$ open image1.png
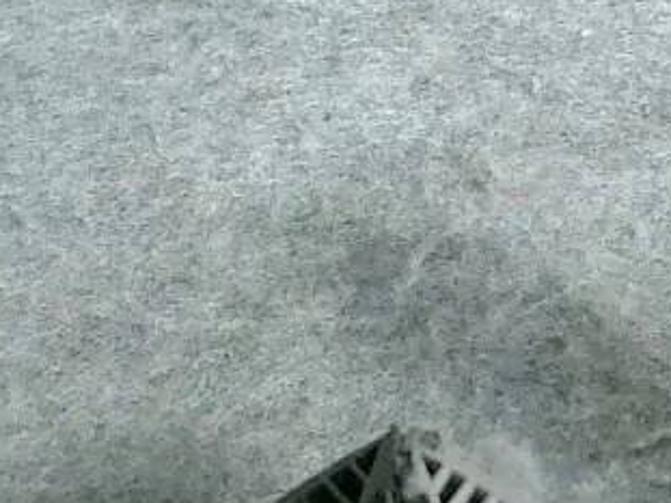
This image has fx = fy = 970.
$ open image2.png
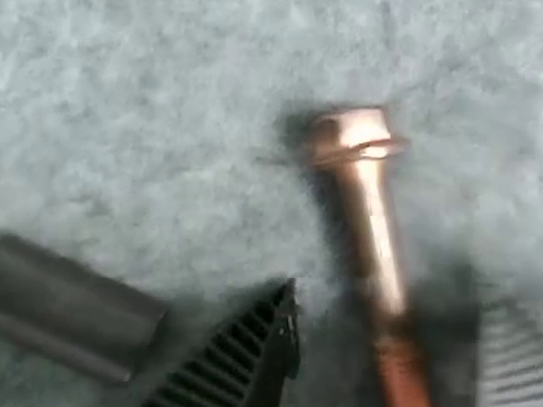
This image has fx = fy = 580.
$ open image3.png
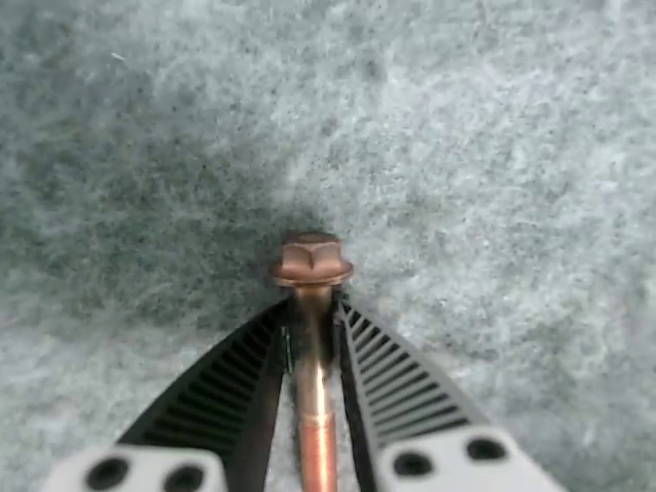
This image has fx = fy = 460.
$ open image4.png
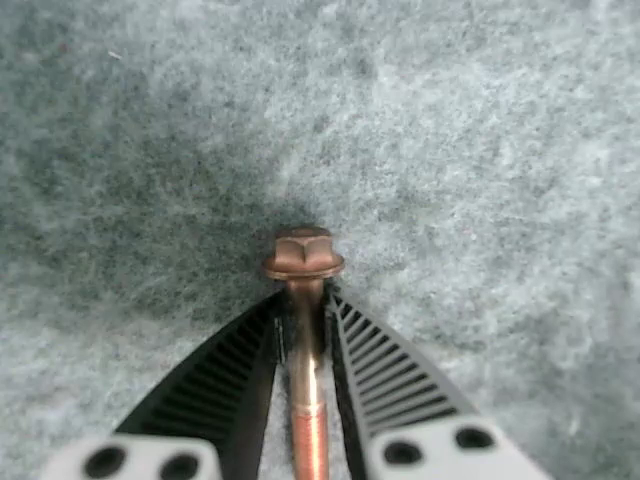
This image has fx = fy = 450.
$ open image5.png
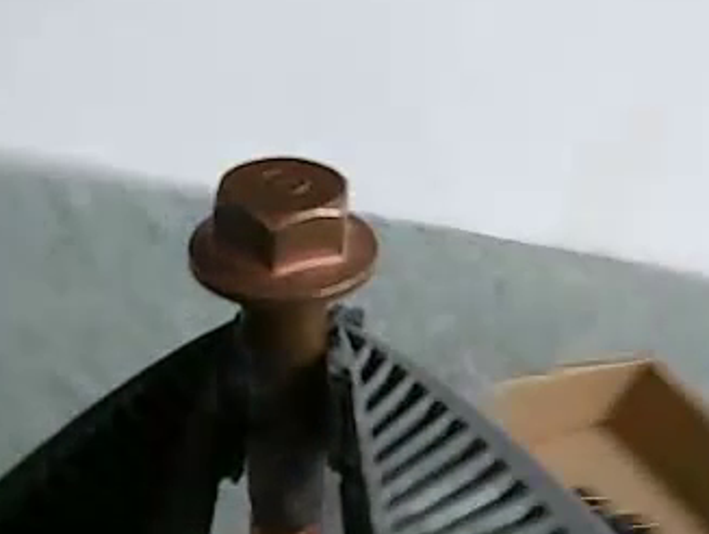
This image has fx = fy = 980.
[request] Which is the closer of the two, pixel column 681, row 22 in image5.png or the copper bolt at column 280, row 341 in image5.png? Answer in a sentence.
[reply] Pretty sure it's the copper bolt at column 280, row 341 in image5.png.
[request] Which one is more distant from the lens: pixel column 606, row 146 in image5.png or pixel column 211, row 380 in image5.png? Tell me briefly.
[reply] Pixel column 606, row 146 in image5.png, I'd say.
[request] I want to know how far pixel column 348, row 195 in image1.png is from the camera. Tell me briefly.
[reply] 23.6cm.
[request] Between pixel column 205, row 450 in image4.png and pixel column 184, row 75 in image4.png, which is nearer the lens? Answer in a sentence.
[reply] It's pixel column 205, row 450 in image4.png.
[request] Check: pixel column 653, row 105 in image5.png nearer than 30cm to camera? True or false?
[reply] False.
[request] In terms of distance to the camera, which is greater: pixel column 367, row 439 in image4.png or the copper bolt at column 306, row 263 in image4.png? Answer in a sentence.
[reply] The copper bolt at column 306, row 263 in image4.png is farther.
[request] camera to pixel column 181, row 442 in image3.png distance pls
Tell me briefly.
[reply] About 8.2cm.
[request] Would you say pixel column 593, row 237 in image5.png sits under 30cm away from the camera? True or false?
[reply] False.
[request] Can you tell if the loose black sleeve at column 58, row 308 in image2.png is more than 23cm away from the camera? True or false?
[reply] False.
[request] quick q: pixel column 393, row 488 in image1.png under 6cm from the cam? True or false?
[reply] False.
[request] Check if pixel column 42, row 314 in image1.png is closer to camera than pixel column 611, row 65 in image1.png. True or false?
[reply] True.
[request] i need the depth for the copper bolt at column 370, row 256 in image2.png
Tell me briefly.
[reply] Around 11.2cm.
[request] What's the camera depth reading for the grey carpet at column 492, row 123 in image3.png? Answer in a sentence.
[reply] The grey carpet at column 492, row 123 in image3.png sits about 12.0cm away.
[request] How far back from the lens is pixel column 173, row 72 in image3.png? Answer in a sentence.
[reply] It's roughly 11.5cm from the lens.
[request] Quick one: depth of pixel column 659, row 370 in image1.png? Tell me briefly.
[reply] Roughly 20.2cm.
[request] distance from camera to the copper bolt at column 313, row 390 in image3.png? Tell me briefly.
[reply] About 11.6cm.
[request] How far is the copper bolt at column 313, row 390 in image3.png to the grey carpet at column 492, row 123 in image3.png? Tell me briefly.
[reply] Roughly 8.2cm in a straight line.
